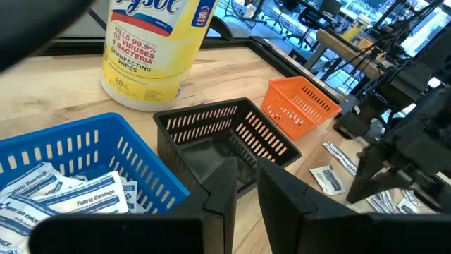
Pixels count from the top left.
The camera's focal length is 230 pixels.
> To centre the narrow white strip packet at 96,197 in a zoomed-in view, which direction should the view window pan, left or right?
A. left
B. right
A. left
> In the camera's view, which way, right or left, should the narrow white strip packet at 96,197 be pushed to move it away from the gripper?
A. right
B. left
B. left
